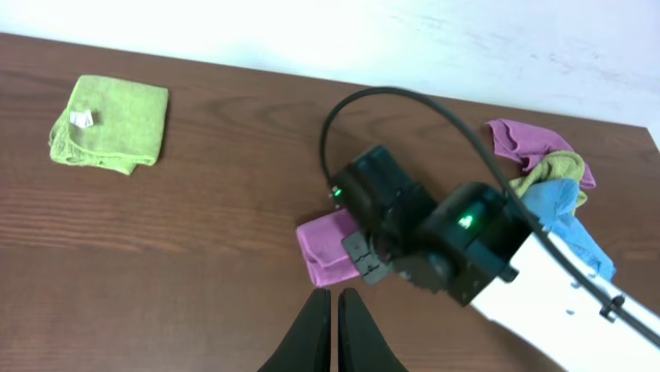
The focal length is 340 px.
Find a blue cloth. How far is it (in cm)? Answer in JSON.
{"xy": [549, 197], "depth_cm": 60.0}
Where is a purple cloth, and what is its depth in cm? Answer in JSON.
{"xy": [322, 233], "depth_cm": 44.2}
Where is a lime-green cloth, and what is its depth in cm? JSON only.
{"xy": [116, 145], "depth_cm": 48.4}
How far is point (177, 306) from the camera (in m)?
0.443
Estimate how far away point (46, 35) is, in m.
0.564
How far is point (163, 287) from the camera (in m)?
0.447
